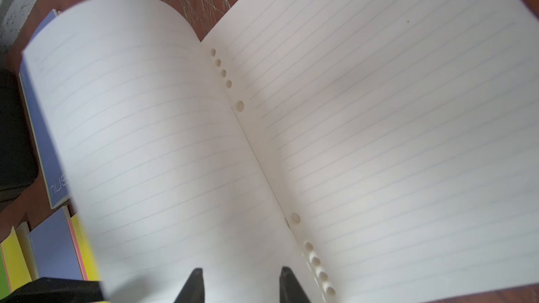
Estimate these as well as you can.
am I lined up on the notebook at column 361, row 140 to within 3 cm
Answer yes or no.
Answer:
No.
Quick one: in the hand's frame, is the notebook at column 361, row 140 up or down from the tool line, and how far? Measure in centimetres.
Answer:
Up 3.0 cm.
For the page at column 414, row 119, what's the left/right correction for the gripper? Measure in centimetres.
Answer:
Right 9.0 cm.
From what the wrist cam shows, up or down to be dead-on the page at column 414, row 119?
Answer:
Up.
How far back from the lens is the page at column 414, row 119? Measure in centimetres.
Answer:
12.8 cm.
